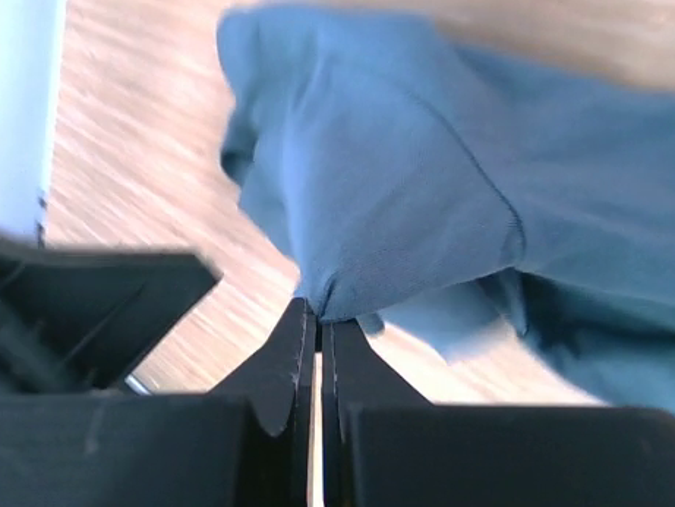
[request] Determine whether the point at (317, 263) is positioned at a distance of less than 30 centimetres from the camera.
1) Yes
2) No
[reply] 1) Yes
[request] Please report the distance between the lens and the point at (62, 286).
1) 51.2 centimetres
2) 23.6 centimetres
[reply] 2) 23.6 centimetres
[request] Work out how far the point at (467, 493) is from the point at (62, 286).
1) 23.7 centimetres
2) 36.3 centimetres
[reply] 1) 23.7 centimetres
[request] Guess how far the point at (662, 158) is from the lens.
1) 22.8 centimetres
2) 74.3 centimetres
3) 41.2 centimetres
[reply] 1) 22.8 centimetres
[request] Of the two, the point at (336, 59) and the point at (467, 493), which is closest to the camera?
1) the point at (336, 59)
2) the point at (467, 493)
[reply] 2) the point at (467, 493)
